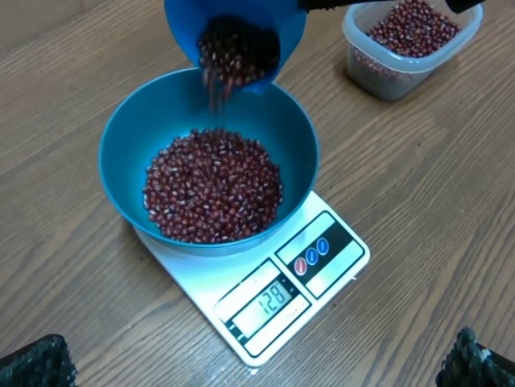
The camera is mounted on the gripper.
Operator: distance gripper fingertips→the blue bowl near column 165, row 109? Answer in metres.
Robot: It's 0.30 m.
Operator: fingers to the white scale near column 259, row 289 how far
Answer in metres.
Robot: Estimated at 0.24 m.
